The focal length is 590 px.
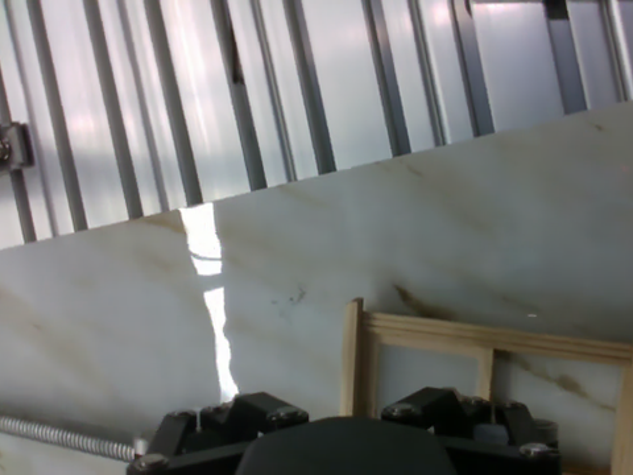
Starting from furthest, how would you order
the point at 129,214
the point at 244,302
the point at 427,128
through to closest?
the point at 129,214, the point at 244,302, the point at 427,128

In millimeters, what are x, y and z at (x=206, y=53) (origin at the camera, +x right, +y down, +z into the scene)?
(-59, -98, 323)

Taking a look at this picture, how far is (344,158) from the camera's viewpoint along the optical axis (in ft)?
0.979

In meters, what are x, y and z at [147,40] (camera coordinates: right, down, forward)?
(-0.093, -0.109, 0.336)

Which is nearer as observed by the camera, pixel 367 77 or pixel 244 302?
pixel 367 77

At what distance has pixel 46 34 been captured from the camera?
0.362m

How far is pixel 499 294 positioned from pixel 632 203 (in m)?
0.069

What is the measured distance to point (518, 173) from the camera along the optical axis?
0.265 m

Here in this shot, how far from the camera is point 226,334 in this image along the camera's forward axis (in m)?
0.331

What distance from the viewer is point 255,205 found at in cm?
31.7

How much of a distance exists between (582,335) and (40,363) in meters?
0.315

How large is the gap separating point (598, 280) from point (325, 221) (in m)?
0.131

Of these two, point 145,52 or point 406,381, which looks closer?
point 406,381

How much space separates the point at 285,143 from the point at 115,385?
0.178 metres

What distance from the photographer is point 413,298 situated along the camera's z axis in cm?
28.9

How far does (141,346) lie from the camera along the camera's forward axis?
1.157ft

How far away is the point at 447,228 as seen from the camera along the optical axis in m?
0.279

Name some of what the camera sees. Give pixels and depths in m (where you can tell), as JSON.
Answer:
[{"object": "marble slab", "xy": [483, 226], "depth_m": 0.273}, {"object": "window", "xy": [508, 363]}]
